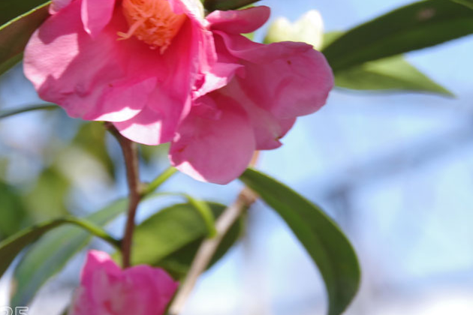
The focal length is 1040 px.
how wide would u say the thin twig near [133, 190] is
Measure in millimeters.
3
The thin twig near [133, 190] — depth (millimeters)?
303
